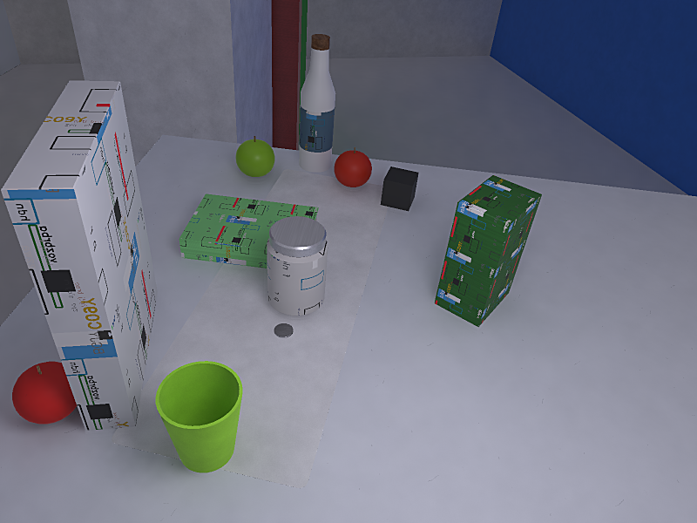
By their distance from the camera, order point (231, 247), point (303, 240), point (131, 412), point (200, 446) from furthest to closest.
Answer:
1. point (231, 247)
2. point (303, 240)
3. point (131, 412)
4. point (200, 446)

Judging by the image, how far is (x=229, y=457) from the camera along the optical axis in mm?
544

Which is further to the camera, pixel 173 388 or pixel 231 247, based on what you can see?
pixel 231 247

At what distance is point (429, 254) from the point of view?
2.771ft

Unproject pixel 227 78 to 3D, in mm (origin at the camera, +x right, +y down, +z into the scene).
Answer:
(-369, -557, 1697)

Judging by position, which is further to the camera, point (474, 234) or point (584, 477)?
point (474, 234)

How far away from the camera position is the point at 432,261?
2.728 ft

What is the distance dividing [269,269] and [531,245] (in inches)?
17.21

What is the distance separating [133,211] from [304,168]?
0.461 meters

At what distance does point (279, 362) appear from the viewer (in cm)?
65.2

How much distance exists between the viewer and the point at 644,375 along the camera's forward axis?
681 mm

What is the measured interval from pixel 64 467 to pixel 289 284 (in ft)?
0.983

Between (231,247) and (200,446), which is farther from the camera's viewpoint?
(231,247)

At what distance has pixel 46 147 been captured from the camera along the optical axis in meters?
0.439

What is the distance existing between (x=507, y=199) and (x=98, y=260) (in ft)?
1.500

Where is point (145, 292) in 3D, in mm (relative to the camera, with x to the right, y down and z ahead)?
(-237, 36, 650)

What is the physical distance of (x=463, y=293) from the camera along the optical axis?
0.715 metres

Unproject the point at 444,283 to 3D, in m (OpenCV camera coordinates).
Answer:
(0.126, 0.029, 0.727)

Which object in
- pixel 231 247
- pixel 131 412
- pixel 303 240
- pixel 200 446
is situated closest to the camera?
pixel 200 446

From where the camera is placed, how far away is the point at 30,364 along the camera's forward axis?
2.039ft

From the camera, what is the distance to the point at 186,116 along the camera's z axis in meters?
1.785

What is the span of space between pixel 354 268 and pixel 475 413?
27.9cm

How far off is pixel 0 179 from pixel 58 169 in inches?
95.16
